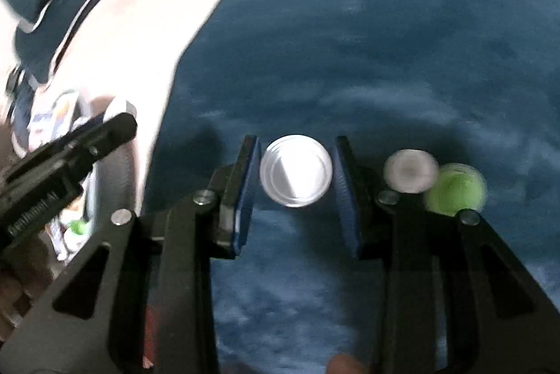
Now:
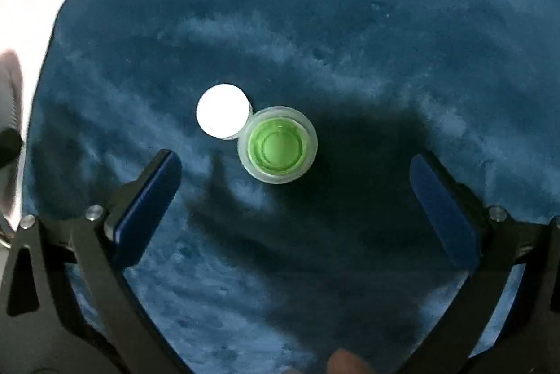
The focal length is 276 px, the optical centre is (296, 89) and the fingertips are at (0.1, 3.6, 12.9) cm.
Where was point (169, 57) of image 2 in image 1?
[338, 121]
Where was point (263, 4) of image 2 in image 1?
[421, 71]
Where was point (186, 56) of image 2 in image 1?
[357, 120]
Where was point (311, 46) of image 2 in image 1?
[464, 109]
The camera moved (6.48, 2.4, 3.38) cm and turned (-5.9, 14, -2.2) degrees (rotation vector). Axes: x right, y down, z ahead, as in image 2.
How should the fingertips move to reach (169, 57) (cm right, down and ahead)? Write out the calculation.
Match in image 1: (338, 121)
Lens distortion: too large to triangulate
Estimated depth ≈ 16.9 cm
Right of the camera ≈ -8.5 cm
Down from the camera ≈ -2.1 cm
From the fingertips = (right, down, depth) - fingertips = (-8.5, -2.1, 16.9) - (0.1, 3.6, 12.9) = (-8.6, -5.7, 4.0) cm
Between the fingers? no
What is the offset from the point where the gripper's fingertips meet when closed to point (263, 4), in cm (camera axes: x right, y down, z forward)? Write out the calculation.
Match in image 1: (421, 71)
Lens distortion: too large to triangulate
Estimated depth ≈ 17.0 cm
Right of the camera ≈ -2.2 cm
Down from the camera ≈ -5.4 cm
From the fingertips = (right, down, depth) - fingertips = (-2.2, -5.4, 17.0) - (0.1, 3.6, 12.9) = (-2.3, -9.0, 4.1) cm
Between the fingers? no
